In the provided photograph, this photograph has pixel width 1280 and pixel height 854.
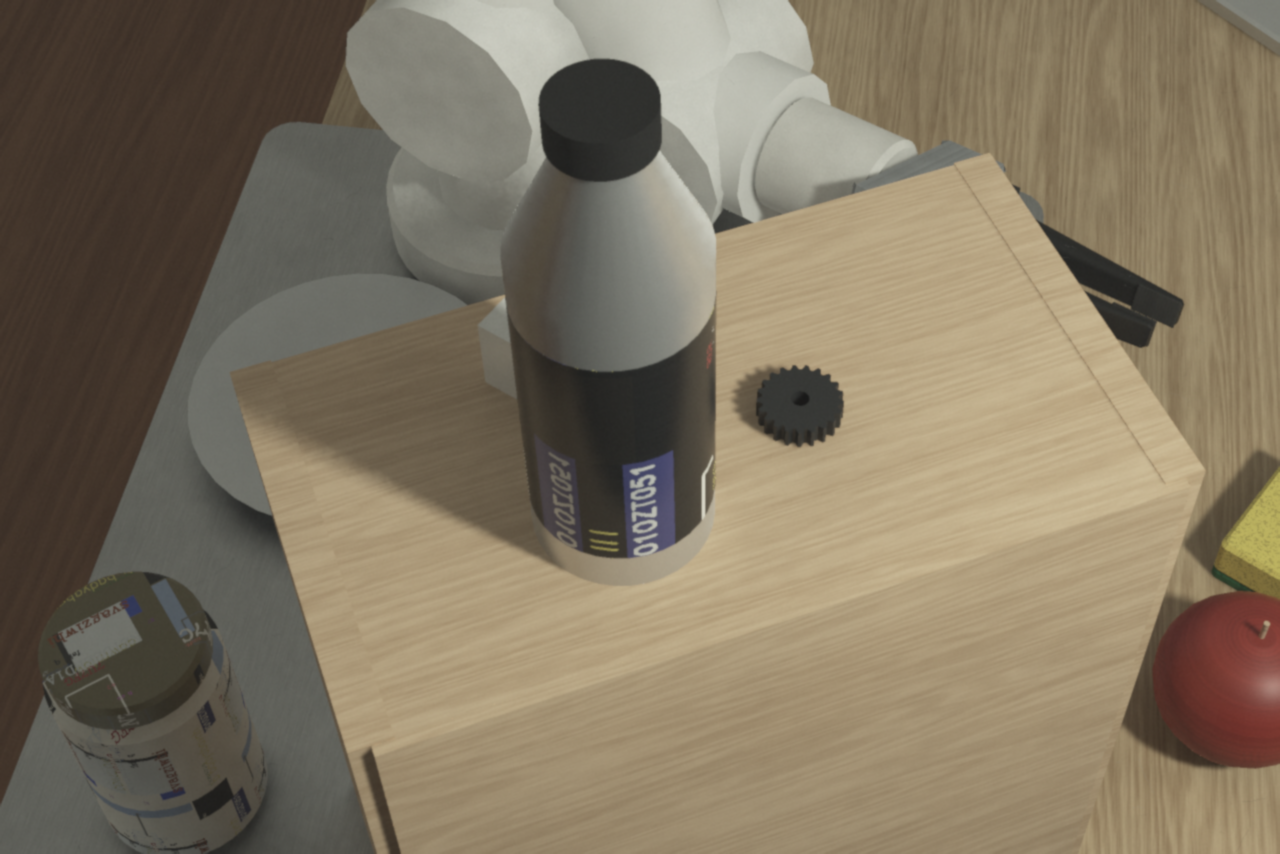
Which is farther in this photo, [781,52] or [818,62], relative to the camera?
[818,62]

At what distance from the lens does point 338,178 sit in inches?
44.06

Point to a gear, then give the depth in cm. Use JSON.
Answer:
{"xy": [799, 406], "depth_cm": 63.3}

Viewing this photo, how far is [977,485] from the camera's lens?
0.62 meters

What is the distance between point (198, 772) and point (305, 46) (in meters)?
1.79

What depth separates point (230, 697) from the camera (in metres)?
0.81

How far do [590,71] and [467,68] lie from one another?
0.45m

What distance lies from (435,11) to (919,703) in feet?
1.38

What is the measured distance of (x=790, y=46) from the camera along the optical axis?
1025 millimetres

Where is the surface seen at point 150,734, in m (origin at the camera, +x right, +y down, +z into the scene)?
(-0.192, 0.121, 0.781)

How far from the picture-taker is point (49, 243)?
2283 mm

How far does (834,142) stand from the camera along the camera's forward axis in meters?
0.97

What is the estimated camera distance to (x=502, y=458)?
0.63 m

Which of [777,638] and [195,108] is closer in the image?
[777,638]

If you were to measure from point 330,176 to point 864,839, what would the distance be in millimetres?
548

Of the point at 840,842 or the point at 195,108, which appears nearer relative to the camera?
the point at 840,842

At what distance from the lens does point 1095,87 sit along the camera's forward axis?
1.15 m

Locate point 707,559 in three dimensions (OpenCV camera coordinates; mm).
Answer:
(21, 40, 607)
